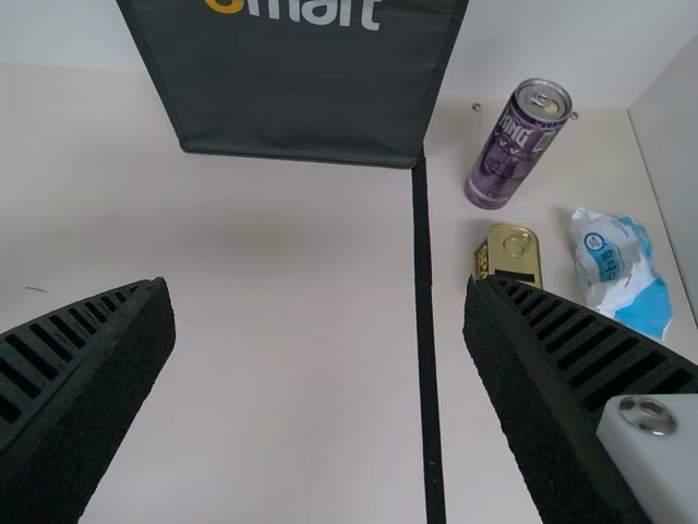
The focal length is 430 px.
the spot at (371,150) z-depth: 52 centimeters
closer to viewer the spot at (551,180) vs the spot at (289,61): the spot at (289,61)
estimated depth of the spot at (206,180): 51 centimeters
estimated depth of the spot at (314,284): 46 centimeters
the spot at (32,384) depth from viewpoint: 7 centimeters
